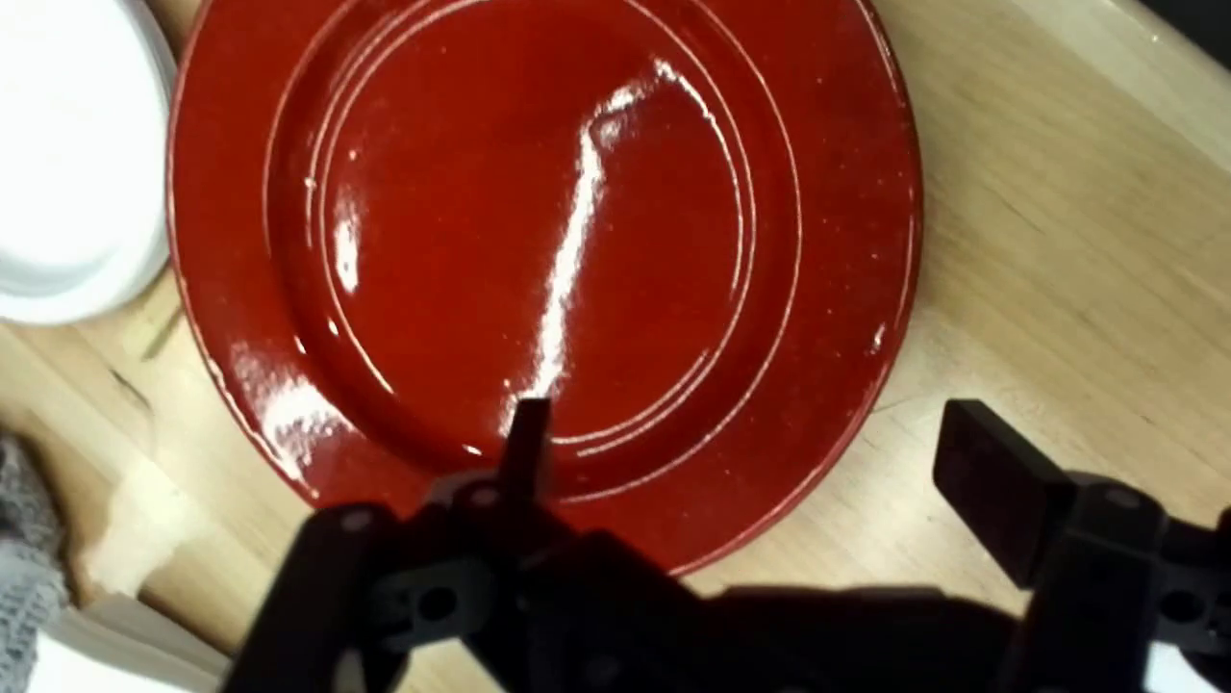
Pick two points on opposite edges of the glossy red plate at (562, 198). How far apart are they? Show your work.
Actual size ≈ 25.7 cm
Edges: (181, 285), (913, 285)
Size in pixels = 913 − 181 = 732 px
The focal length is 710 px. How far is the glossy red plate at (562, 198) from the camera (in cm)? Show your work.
Distance = focal length × actual size ÷ size in pixels = 710 × 25.7 ÷ 732 = 24.9 cm
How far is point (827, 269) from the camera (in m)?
0.218
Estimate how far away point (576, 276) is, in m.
0.248
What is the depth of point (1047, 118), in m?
0.210
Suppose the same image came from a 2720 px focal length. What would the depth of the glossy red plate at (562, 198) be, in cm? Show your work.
Distance = focal length × actual size ÷ size in pixels = 2720 × 25.7 ÷ 732 = 95.5 cm
